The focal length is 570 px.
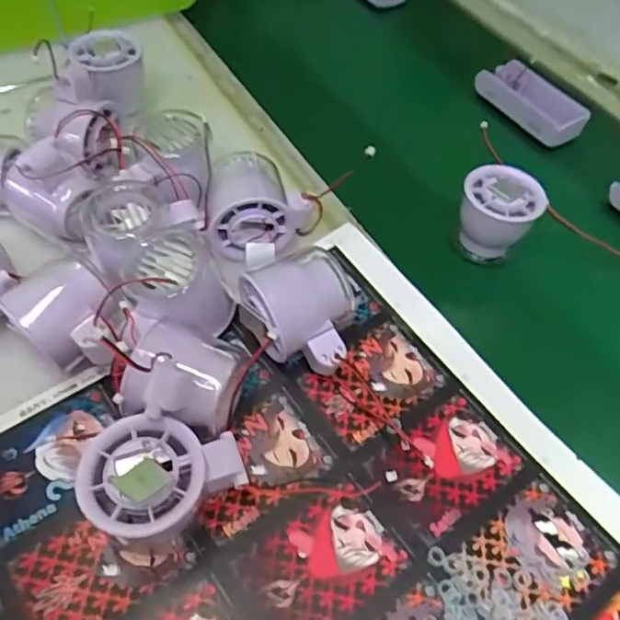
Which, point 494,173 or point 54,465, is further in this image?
point 494,173

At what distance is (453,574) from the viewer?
0.303 metres

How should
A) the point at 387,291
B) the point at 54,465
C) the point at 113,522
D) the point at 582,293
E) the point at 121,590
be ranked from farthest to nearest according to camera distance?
the point at 582,293 → the point at 387,291 → the point at 54,465 → the point at 121,590 → the point at 113,522

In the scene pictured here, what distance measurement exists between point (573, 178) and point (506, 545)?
37.3 cm

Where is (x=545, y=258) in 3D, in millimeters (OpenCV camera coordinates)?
(214, -46, 520)

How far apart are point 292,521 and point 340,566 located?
35 millimetres

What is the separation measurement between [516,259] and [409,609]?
0.334 meters

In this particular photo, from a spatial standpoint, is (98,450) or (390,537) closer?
(98,450)

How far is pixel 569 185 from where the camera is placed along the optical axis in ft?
1.801

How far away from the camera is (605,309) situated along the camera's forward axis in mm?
529

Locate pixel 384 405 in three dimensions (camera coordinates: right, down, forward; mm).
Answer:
(47, 60, 361)

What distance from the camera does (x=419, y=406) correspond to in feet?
1.189

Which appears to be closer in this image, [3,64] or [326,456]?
[326,456]

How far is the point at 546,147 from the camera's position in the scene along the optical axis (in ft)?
1.816

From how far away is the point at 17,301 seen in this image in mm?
333

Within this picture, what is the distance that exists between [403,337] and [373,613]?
0.559ft

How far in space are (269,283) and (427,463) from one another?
0.467 feet

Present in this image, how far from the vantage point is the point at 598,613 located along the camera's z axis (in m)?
0.297

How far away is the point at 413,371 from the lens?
37.5 cm

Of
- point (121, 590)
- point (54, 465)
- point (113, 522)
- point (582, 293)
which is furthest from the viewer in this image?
point (582, 293)

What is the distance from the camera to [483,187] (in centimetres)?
42.9

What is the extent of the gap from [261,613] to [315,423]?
10.8cm

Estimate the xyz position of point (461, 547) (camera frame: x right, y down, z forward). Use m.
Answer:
(0.083, 0.130, 0.313)
